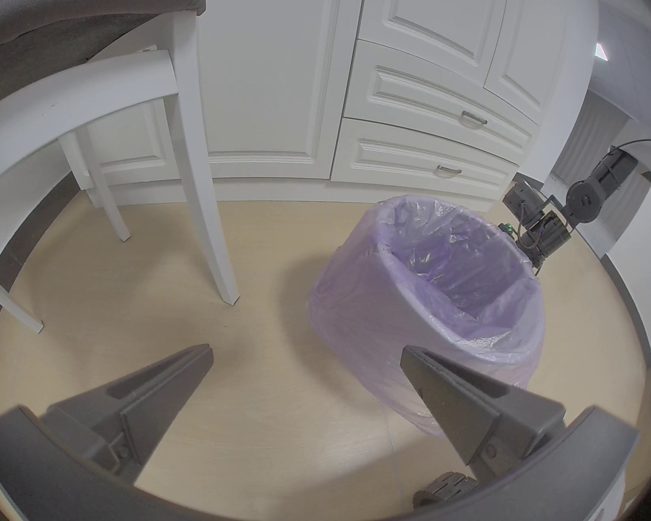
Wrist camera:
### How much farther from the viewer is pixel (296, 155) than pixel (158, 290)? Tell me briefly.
by 5.8 in

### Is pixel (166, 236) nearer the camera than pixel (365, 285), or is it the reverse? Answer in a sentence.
Pretty sure it's pixel (365, 285).

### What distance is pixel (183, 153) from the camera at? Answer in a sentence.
That's 6.0 in.

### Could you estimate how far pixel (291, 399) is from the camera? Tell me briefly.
11.5 in from the camera.

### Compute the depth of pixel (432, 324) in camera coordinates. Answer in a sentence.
The camera is 5.8 in from pixel (432, 324).

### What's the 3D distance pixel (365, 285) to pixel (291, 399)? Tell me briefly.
9.2 in or so.

